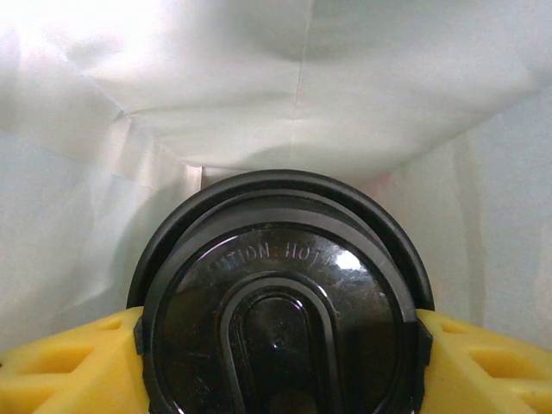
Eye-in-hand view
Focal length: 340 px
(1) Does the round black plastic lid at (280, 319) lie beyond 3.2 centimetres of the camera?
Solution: yes
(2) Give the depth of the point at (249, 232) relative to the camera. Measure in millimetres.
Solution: 79 millimetres
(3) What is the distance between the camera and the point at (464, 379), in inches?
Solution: 2.5 inches
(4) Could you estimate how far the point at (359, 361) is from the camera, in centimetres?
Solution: 8.0 centimetres
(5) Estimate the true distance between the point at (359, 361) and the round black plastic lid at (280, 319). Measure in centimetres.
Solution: 2.2 centimetres
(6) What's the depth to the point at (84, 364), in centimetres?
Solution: 6.4 centimetres
